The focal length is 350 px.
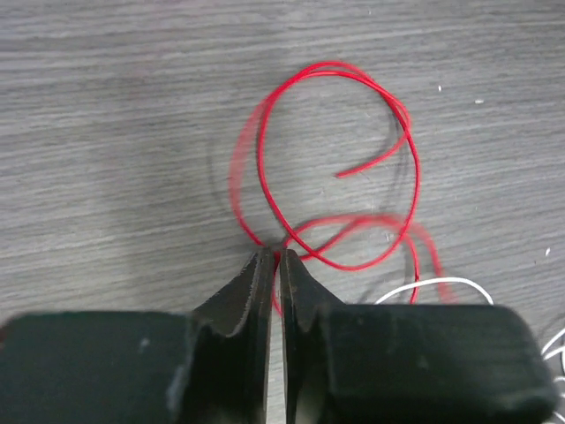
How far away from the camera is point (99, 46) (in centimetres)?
12.7

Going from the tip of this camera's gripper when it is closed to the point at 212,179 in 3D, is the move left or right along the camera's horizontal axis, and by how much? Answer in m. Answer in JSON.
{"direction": "left", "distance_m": 0.026}

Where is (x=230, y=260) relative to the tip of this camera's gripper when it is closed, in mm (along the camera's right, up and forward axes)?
(-19, -2, 1)

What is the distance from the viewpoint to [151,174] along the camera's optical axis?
0.138 meters

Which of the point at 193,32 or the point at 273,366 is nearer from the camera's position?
the point at 193,32

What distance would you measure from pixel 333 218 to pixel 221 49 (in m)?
0.084

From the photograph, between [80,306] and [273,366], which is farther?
[273,366]

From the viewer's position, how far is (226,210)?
146 millimetres

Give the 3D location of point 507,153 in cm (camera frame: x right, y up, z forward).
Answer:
(10.9, 3.0, 16.8)

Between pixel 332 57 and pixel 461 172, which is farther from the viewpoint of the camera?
pixel 461 172

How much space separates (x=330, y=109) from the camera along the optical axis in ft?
0.484

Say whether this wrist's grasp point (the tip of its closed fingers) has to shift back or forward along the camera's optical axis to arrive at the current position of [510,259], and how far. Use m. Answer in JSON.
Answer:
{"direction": "forward", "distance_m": 0.029}

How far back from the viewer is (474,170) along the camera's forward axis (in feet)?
0.544

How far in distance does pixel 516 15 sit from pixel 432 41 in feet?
0.143

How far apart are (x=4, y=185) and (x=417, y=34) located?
0.582 feet

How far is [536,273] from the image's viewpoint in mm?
184

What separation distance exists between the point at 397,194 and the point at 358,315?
0.135 metres

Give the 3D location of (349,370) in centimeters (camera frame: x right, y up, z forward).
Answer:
(0.6, -1.4, 3.1)

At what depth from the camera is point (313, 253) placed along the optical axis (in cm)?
15.6

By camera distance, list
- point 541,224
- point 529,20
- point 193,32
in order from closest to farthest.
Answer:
point 193,32
point 529,20
point 541,224

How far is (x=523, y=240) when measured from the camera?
17.8 cm

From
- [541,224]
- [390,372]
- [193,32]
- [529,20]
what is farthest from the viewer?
[541,224]

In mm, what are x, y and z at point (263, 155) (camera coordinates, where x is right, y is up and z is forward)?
(-8, 25, 145)

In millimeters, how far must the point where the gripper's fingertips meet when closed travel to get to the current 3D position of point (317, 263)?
21

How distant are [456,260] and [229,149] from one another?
12.3 centimetres

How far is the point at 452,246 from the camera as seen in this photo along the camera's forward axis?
0.560 feet

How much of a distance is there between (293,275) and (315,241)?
0.051 m
